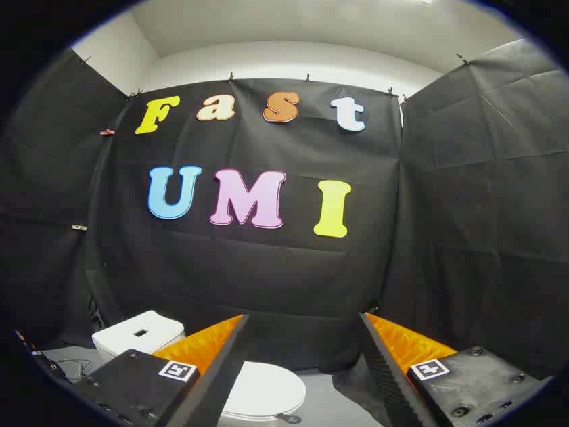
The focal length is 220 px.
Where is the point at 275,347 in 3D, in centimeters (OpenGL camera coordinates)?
(-7.3, -84.2, -98.4)

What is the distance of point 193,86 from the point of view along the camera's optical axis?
44.60 inches

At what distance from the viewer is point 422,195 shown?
870 millimetres

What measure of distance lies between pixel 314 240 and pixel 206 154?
0.77m

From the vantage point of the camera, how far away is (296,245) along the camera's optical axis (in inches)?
40.49

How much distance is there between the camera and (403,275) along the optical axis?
88.9 cm

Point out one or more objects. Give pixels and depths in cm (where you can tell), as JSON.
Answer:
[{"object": "small square black-and-white marker", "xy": [178, 371]}, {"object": "white tank", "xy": [138, 334]}, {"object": "toilet", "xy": [258, 398]}, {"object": "floor", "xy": [329, 421]}, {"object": "black cloth wall", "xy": [275, 279], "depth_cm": 101.7}]

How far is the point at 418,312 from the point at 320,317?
19.56 inches

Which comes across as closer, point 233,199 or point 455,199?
point 455,199

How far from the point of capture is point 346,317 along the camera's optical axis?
3.243ft

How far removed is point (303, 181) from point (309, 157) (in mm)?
152

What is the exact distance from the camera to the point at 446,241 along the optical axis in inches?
27.08

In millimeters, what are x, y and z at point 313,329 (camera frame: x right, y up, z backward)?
(137, -702, -987)

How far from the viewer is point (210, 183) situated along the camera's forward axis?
1066 millimetres

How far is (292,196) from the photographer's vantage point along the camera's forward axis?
1051 millimetres

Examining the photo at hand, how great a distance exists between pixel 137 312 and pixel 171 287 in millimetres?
446

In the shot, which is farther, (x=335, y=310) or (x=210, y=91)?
(x=210, y=91)

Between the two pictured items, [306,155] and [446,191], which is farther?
[306,155]
